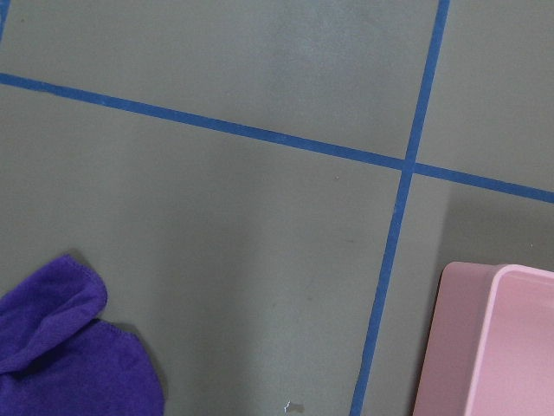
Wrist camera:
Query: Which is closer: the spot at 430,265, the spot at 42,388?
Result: spot at 42,388
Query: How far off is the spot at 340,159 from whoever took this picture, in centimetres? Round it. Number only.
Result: 37
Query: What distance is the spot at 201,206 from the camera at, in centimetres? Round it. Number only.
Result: 37
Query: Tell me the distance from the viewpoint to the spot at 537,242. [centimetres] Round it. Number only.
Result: 37
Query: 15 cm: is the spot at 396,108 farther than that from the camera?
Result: yes
